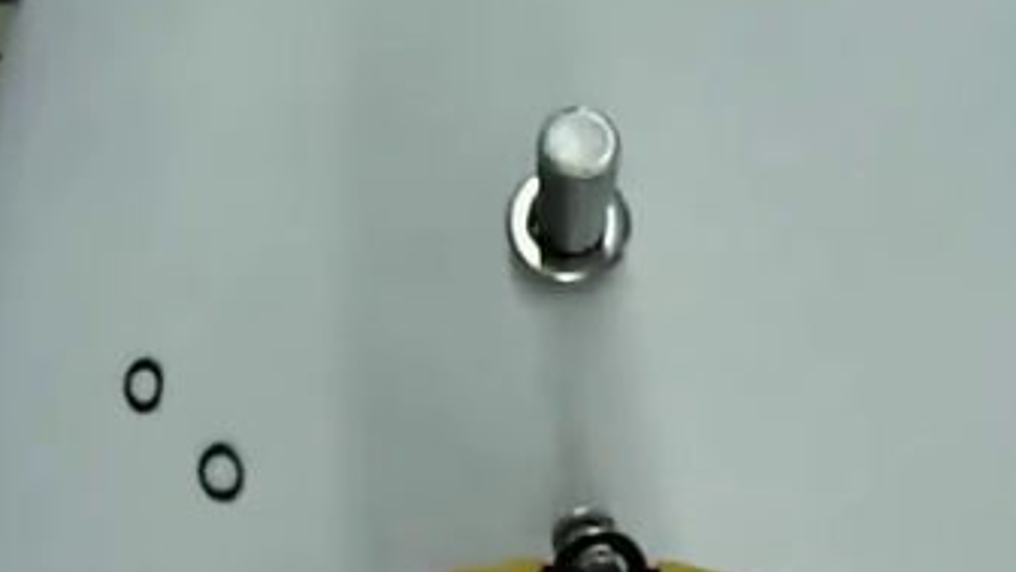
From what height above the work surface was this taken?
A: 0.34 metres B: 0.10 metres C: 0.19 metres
C
